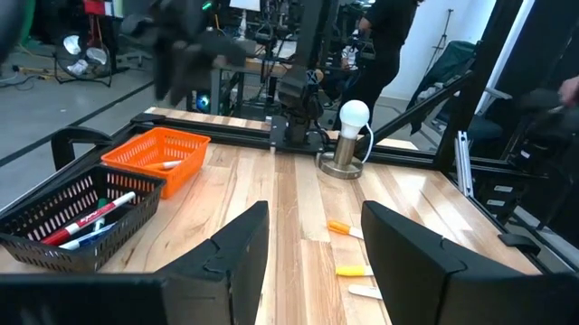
Q: If a sonar at the camera pinged, whose echo would come back first, the white-capped marker at (x=368, y=292) or the round white bulb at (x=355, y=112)?
A: the white-capped marker
Q: With +z pointing forward from the camera, does the round white bulb have the greater z coordinate compared with the white-capped marker at (x=368, y=292)?
A: yes
